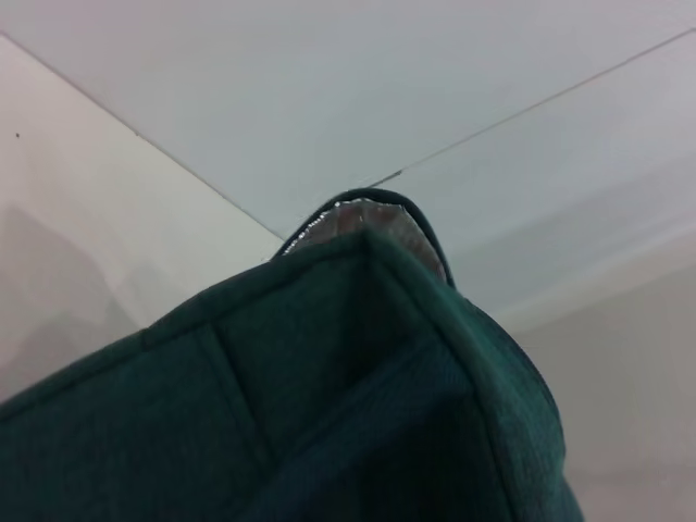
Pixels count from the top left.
Give me the depth of pixel (525,326).
135.4 centimetres
Give me the depth of pixel (617,21).
50.2 centimetres
Give me the depth of pixel (295,71).
44.9 centimetres
Give me the depth of pixel (538,319).
133.0 centimetres
Give me the depth of pixel (485,67).
50.7 centimetres
Give me the depth of pixel (546,178).
72.4 centimetres
How far into the scene is pixel (624,411), counting from the camera?
133.0 centimetres
need distance pixel (295,71) to pixel (617,21)
24.9 centimetres
